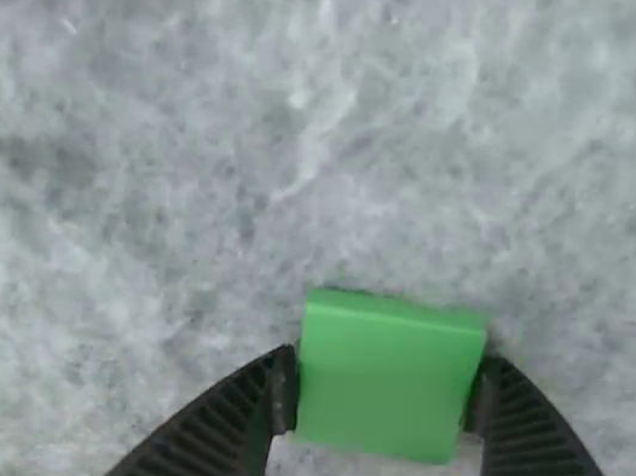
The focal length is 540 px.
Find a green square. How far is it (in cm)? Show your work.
Position in the image: (388, 366)
Edges: (300, 362), (468, 390)
Span in pixels = √((468 - 300)² + (390 - 362)²) = 170 px
Actual span ≈ 3.4 cm
Depth = focal length · actual span / span in pixels = 540 · 3.4 / 170 = 10.8 cm
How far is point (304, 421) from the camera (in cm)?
11.7
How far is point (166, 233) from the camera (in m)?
0.109
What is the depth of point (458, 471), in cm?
13.2
